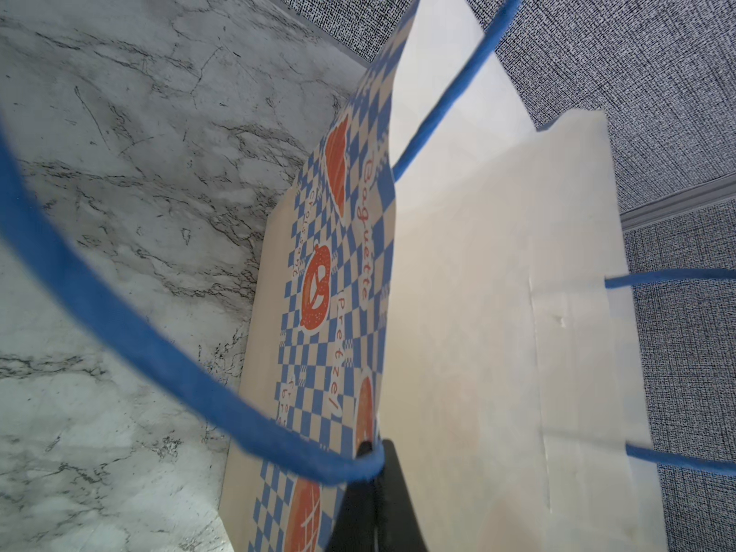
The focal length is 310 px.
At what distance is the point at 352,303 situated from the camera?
0.11 metres

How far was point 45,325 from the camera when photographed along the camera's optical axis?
24.1 cm

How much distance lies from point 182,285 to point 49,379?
111mm

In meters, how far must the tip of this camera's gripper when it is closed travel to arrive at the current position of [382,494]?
0.02

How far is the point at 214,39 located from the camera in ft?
1.21

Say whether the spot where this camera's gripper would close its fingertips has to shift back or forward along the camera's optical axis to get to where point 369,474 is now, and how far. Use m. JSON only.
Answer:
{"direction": "back", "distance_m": 0.018}

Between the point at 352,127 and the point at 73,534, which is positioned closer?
the point at 352,127

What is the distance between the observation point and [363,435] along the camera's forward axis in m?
0.09

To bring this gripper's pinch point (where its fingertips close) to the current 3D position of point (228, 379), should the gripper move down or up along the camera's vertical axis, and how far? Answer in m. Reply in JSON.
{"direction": "down", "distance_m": 0.043}

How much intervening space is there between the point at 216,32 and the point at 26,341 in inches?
14.03

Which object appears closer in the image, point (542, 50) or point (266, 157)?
point (266, 157)

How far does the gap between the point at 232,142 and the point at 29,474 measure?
1.046 feet

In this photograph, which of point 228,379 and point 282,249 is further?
point 228,379

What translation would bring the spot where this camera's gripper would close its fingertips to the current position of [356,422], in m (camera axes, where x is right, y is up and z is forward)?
(-0.003, 0.009, 0.003)

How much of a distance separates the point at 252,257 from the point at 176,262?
0.07 metres

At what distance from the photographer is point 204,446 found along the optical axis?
277mm

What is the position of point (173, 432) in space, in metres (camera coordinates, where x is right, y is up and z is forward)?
(-0.171, -0.129, 0.268)

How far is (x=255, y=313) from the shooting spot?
0.30 metres

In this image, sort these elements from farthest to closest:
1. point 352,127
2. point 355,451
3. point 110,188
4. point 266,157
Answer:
point 266,157, point 110,188, point 352,127, point 355,451

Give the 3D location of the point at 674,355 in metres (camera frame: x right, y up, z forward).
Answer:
(0.698, -0.169, 0.695)

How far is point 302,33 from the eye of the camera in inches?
17.44

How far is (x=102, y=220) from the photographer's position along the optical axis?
274 millimetres

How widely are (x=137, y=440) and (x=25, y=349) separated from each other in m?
0.10

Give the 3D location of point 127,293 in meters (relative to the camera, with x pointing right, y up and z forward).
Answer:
(-0.213, -0.015, 0.272)

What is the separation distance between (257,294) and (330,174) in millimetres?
191

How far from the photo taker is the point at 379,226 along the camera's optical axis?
9.8cm

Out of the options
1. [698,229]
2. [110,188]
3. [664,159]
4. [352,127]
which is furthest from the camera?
[698,229]
